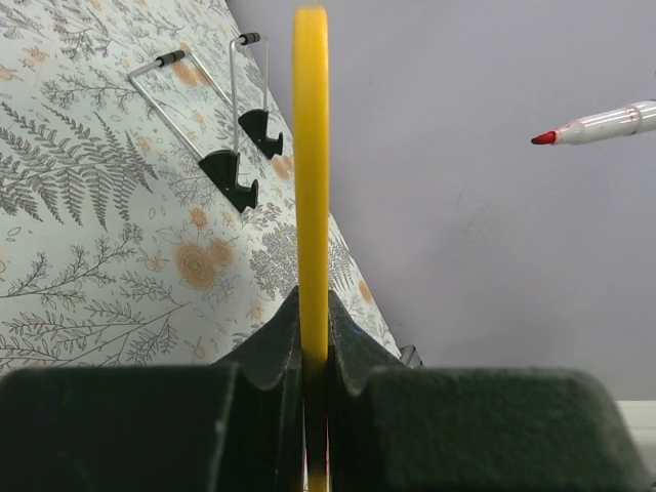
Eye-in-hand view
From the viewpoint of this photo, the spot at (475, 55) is 0.61 metres away.
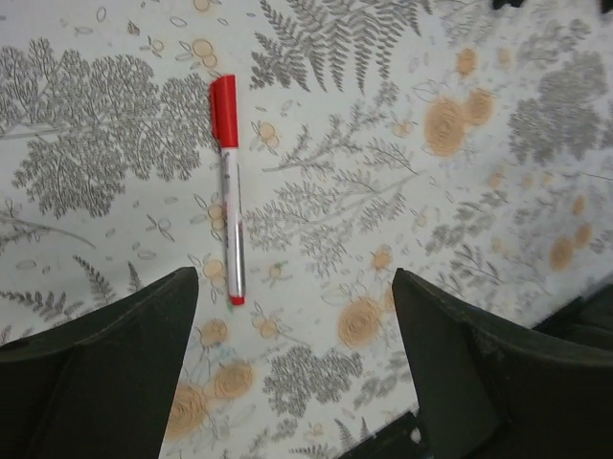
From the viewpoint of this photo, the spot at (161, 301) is 0.12 metres away.
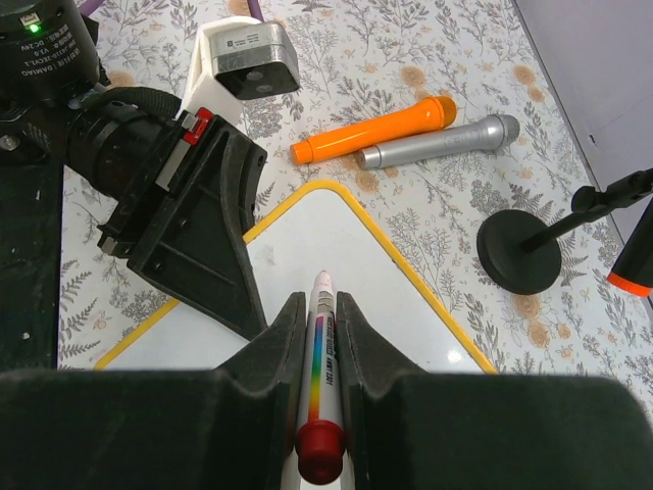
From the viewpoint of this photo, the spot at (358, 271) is 0.23 metres away.
